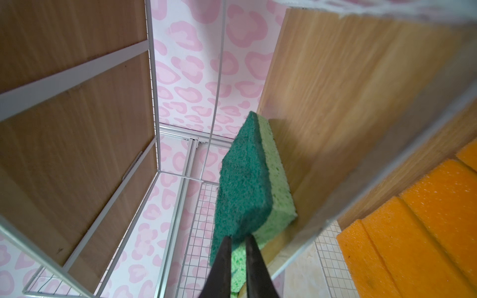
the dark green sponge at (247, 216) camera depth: 4 inches
